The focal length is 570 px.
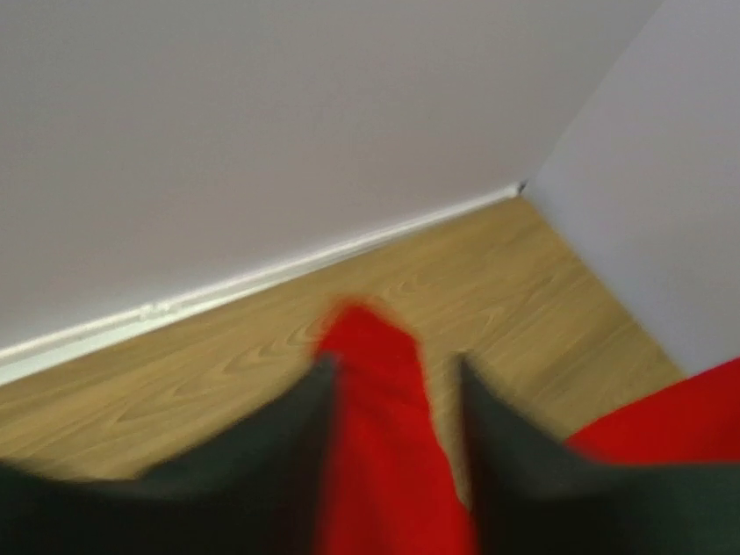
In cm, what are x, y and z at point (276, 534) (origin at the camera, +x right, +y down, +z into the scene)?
(-1.3, 3.7, 8.3)

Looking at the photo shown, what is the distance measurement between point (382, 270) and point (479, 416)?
1.923ft

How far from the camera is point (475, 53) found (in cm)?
53.2

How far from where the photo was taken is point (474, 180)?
0.732 metres

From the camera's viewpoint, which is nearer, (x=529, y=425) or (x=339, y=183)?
(x=529, y=425)

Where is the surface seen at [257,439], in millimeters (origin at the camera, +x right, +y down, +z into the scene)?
(-17, 25, 88)

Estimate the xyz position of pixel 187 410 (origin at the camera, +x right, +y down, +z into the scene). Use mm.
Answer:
(-157, 116, 505)

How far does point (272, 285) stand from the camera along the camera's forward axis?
0.617m

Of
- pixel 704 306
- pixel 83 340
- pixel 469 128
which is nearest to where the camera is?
pixel 83 340

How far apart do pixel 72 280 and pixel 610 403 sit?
0.578 metres

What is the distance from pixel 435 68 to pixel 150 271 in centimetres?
31.3

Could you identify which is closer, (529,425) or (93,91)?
(529,425)

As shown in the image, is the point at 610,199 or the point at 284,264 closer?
the point at 284,264

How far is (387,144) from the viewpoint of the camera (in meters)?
0.569

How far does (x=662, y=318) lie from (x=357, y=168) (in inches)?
18.76

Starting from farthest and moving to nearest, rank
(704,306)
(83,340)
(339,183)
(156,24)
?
(704,306) > (339,183) > (83,340) > (156,24)

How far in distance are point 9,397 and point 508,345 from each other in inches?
19.34

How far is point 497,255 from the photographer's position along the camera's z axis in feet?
2.499

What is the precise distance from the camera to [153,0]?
0.342m

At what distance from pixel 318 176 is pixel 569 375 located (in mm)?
378

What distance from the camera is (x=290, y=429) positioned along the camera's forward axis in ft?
0.306

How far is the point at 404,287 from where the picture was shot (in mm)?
675

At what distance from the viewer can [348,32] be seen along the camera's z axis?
43.6 centimetres
